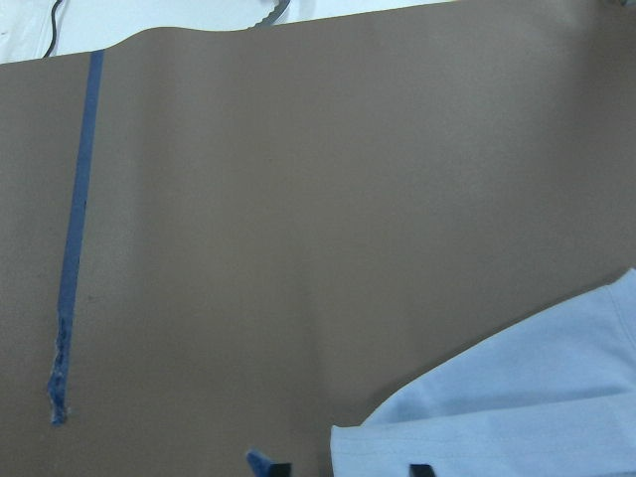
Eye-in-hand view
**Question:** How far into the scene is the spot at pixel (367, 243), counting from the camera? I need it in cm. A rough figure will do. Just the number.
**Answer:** 26

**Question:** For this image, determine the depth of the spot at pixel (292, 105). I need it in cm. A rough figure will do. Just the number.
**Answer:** 31

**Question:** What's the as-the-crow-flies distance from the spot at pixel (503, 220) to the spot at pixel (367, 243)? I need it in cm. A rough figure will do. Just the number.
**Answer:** 8

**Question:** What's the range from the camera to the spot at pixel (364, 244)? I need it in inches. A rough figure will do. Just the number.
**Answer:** 10

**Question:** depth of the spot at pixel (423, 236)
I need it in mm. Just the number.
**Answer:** 262

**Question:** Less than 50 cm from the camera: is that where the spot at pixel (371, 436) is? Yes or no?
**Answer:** Yes.

